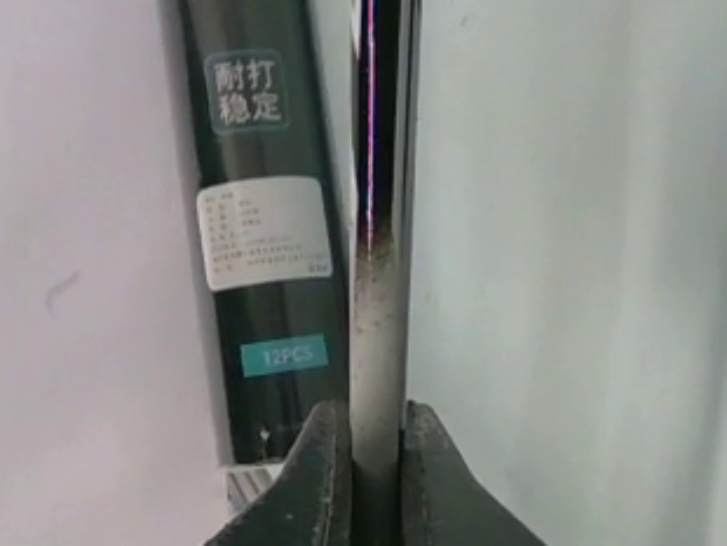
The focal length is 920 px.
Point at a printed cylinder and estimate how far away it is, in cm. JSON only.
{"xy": [228, 104], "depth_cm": 38.8}
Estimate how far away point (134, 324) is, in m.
0.69
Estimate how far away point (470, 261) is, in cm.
29.6
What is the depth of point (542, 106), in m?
0.24
